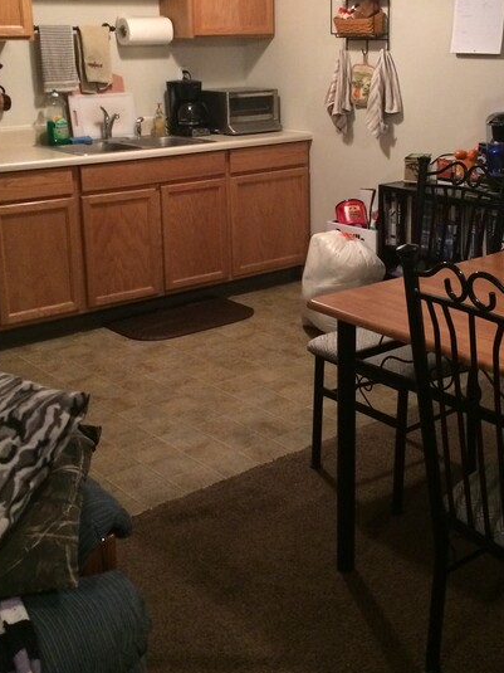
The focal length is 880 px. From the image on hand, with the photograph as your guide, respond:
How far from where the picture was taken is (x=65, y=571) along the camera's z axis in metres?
1.72

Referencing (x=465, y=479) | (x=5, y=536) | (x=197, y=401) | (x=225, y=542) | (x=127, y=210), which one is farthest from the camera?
(x=127, y=210)

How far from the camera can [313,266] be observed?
14.3 feet

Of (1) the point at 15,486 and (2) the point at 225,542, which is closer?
(1) the point at 15,486

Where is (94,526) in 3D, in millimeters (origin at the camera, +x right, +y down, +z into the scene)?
(-319, 385, 1867)

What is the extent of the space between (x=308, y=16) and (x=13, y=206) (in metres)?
2.04

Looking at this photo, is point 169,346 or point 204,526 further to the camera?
point 169,346

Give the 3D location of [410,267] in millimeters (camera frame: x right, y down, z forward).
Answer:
(331, -144, 1819)

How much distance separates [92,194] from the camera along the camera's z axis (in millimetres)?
4337

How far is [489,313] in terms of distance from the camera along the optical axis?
171 cm

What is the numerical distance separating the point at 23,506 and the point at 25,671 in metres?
0.30

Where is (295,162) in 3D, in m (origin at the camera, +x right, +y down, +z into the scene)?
(0.26, -1.02, 5.09)

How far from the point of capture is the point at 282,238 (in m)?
5.15

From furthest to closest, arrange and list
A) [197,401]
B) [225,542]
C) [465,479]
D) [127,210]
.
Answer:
[127,210]
[197,401]
[225,542]
[465,479]

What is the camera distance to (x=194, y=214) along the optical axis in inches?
187

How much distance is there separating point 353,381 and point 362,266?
76.2 inches

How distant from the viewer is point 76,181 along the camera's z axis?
4.27 m

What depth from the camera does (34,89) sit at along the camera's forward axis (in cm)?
465

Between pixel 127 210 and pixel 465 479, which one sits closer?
pixel 465 479

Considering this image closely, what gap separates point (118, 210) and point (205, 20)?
129 centimetres

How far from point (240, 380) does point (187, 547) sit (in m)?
1.29

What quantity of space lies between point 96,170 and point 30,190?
0.34 meters

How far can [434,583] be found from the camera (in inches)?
83.2
